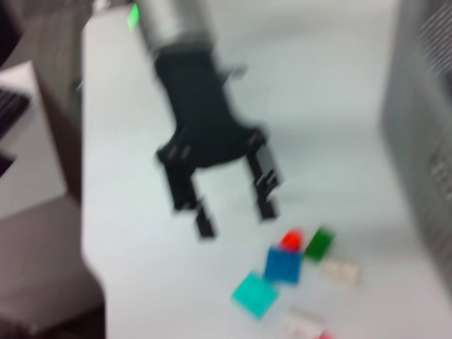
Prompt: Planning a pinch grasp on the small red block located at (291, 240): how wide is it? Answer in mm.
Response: approx. 18 millimetres

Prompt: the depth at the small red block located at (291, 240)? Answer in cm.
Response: approx. 39.5 centimetres

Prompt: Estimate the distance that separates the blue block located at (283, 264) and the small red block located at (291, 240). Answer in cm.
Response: approx. 2.4 centimetres

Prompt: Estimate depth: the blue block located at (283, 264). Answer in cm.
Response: approx. 38.4 centimetres

